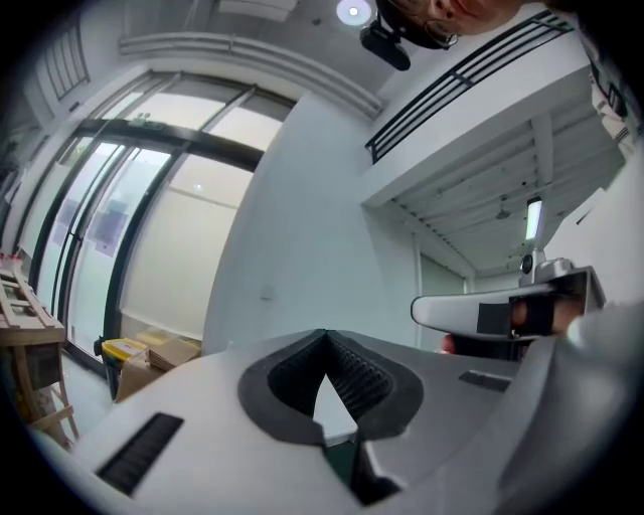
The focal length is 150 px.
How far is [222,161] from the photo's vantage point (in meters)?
1.329

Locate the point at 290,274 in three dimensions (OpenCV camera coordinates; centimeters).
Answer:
(-25.0, 13.9, 112.0)

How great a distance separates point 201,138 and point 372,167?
2.007 m

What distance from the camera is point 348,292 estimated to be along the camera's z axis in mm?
1345

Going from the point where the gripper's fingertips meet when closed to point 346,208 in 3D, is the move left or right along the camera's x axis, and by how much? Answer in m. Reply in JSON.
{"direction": "right", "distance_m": 0.237}

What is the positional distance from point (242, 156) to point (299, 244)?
1.227 meters

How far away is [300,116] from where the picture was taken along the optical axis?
62.00 inches

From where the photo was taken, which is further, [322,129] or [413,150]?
[322,129]

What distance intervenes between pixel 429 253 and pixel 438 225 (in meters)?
0.659

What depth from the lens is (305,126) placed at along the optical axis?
156.6 centimetres

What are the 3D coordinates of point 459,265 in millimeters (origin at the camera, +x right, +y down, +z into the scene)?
(3514, 244, 3159)

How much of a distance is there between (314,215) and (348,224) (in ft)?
1.275

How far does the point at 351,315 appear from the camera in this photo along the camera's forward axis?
130.8cm

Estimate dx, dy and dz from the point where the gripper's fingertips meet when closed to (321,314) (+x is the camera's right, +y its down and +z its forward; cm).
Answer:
(-2.5, 41.8, 105.9)

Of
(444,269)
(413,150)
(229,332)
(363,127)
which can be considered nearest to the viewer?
(229,332)

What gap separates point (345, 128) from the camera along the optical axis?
78.76 inches

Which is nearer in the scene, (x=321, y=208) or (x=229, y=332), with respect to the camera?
(x=229, y=332)

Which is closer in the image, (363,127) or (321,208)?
(321,208)

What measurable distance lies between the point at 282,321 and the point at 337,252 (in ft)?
2.447

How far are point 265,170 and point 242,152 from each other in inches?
22.21

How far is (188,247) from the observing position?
1.042 m

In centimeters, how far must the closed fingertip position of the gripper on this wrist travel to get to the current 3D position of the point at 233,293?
101.0

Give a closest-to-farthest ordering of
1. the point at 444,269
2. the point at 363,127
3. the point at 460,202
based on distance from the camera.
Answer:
the point at 460,202, the point at 363,127, the point at 444,269

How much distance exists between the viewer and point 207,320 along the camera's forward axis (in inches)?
30.33

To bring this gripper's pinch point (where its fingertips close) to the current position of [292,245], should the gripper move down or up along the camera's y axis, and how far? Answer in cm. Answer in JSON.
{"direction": "up", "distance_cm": 13.0}

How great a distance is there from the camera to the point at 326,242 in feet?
4.396

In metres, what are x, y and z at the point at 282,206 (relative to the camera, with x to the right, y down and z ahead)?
(-0.342, -0.407, 1.202)
